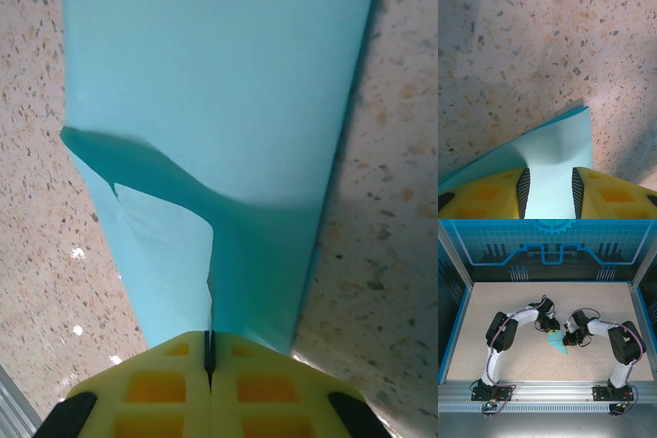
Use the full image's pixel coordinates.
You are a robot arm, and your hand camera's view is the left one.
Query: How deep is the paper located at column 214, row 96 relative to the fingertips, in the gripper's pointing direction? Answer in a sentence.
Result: The fingertips would draw level with the paper located at column 214, row 96 after a forward move of 2.4 centimeters.
